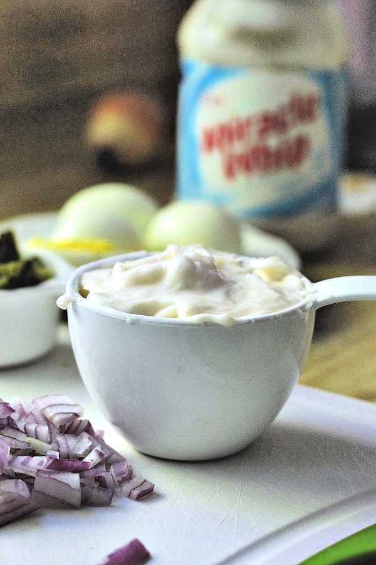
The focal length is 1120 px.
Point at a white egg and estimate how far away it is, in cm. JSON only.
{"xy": [103, 208], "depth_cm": 50.5}
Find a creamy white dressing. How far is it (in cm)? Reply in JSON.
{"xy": [195, 286], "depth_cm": 34.2}
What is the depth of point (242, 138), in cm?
53.3
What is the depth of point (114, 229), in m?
0.494
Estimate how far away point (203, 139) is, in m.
0.546
